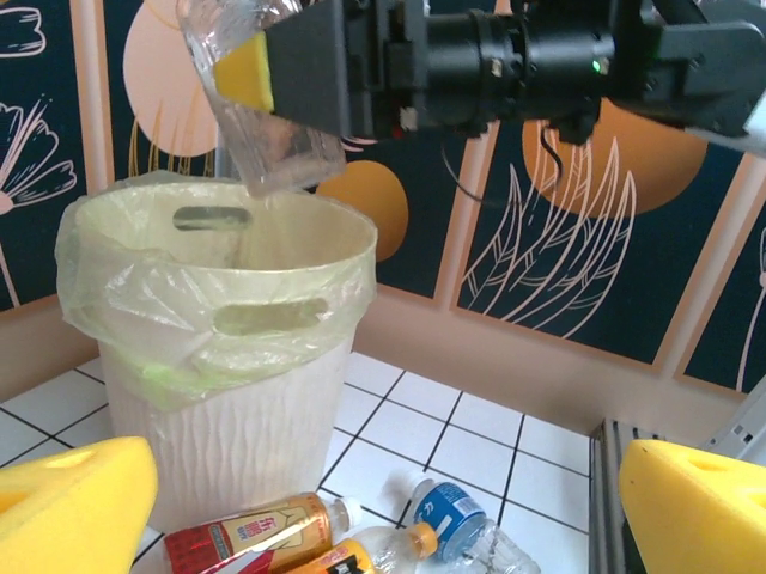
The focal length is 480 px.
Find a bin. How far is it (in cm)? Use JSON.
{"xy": [222, 299], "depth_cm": 33.1}
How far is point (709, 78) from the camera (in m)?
0.231
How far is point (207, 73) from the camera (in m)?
0.240
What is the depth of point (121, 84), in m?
0.628
